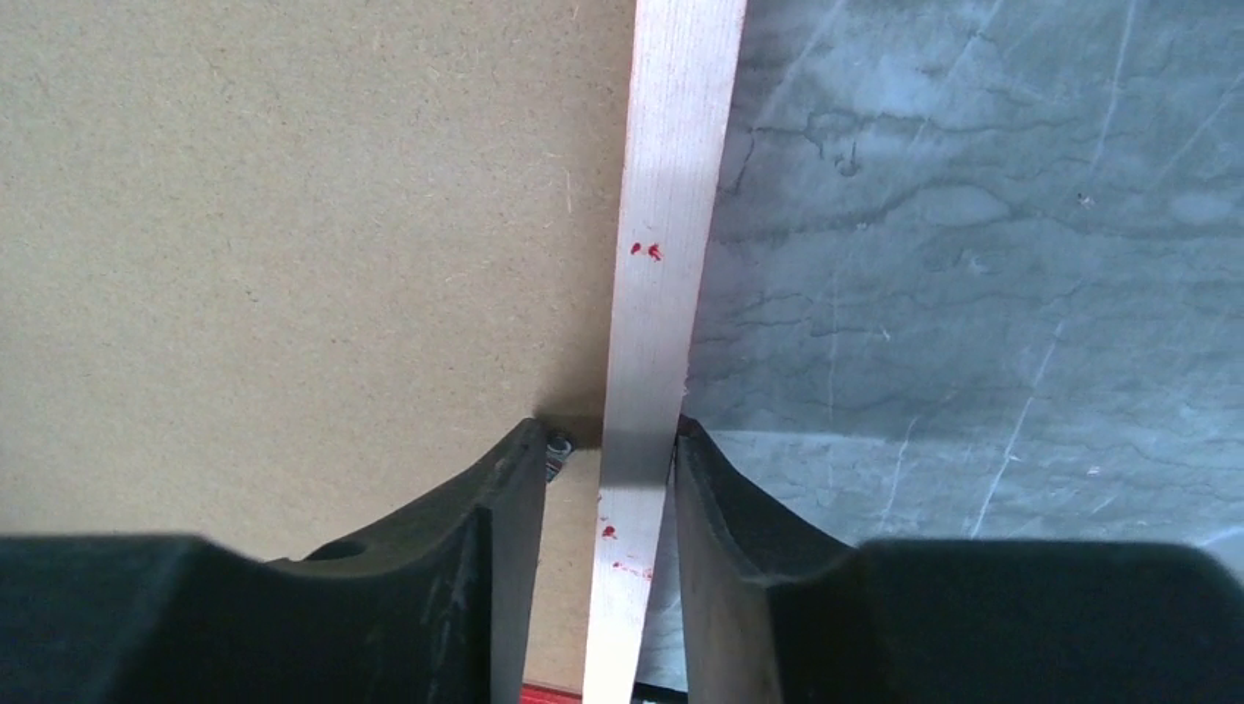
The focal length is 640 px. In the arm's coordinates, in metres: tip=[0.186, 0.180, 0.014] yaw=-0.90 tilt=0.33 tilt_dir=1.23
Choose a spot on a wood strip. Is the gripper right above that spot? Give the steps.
Wood strip: at (688, 30)
Going straight down, the gripper lands at: (609, 429)
Gap right in the image ≈ 0.016 m
Gap up in the image ≈ 0.084 m
Image right, in the arm's axes = (cos(yaw), sin(yaw)) = (cos(-0.90), sin(-0.90)) = (0.622, -0.783)
Image up, in the arm's axes = (-sin(yaw), cos(yaw)) = (0.783, 0.622)
Move = gap right · image right + gap up · image up = 0.016 · (0.622, -0.783) + 0.084 · (0.783, 0.622) = (0.076, 0.040) m
Goal = tip + move = (0.186, 0.180) + (0.076, 0.040) = (0.262, 0.220) m
Distance to move = √(0.076² + 0.040²) = 0.086 m
Lined up (within 0.02 m)? 0.086 ≥ 0.02, so no
